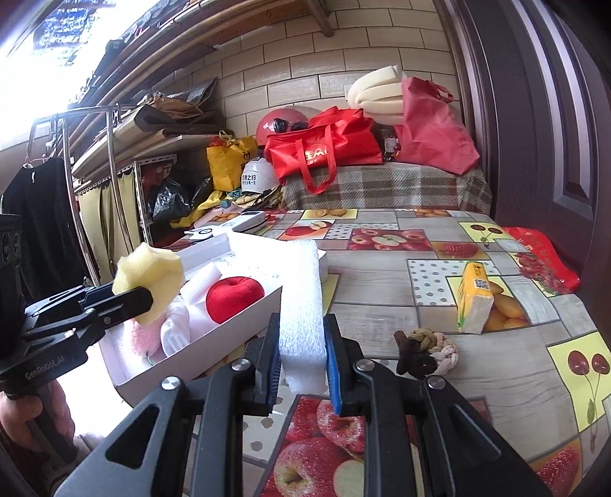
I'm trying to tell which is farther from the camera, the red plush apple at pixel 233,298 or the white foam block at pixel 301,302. The red plush apple.
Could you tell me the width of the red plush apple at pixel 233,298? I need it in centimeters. 6.3 centimeters.
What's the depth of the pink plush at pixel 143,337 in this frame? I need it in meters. 0.186 meters.
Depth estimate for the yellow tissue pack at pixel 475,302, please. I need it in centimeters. 18.1 centimeters.
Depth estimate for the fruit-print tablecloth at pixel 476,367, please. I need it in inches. 6.1 inches.
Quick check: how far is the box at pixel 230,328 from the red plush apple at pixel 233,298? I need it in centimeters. 3.2 centimeters.
